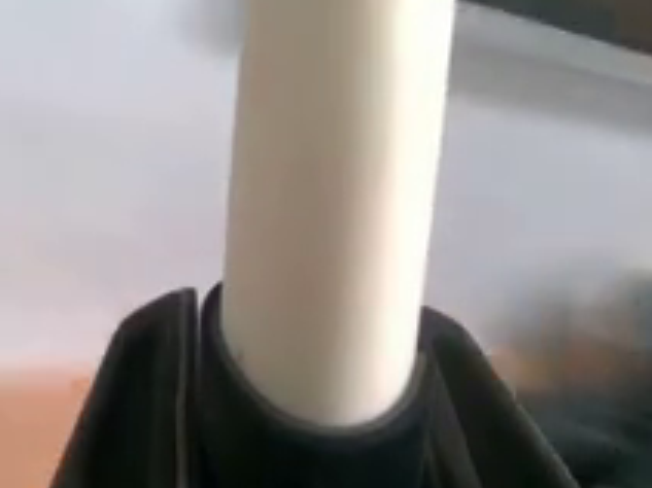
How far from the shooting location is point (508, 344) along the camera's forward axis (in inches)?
50.61

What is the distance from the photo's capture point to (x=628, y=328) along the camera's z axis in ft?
3.975

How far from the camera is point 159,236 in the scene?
2.754 ft

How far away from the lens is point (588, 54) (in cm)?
99.0

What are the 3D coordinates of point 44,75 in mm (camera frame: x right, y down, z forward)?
(-191, -113, 686)

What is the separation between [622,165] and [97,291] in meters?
0.621

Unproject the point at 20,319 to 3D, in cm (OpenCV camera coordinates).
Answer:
(-24.7, 6.1, 79.5)

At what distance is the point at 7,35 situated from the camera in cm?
65.1

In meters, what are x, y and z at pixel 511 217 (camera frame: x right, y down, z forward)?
(0.199, -0.025, 1.134)

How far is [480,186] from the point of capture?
1.070m

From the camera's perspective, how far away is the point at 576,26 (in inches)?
37.41

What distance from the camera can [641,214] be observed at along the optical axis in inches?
48.81

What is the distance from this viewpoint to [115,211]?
79.3 cm
